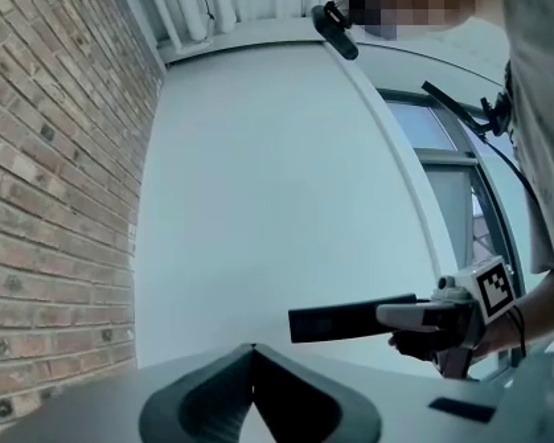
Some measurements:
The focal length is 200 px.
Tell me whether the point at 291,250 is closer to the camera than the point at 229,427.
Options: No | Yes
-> No
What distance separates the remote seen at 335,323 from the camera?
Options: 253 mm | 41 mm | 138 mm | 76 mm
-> 253 mm
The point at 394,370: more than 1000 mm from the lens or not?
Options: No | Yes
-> No
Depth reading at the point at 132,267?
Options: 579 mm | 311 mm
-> 579 mm
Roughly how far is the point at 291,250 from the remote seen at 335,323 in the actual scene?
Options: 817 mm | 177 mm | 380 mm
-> 380 mm
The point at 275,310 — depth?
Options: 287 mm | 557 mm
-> 557 mm
